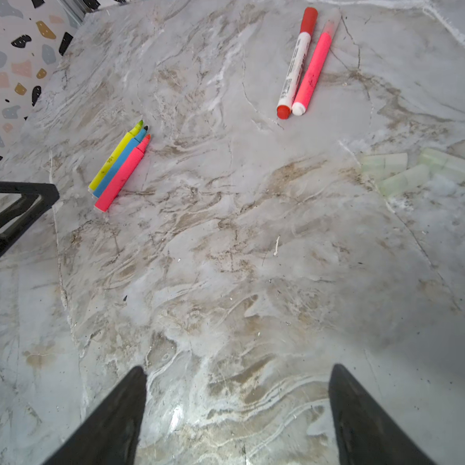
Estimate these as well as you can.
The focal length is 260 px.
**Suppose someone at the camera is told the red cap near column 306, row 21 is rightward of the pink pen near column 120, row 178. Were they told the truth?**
yes

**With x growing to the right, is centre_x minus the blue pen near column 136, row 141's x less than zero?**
no

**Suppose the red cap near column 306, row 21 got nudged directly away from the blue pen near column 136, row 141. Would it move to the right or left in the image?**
right

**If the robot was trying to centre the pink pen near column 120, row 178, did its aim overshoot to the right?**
yes

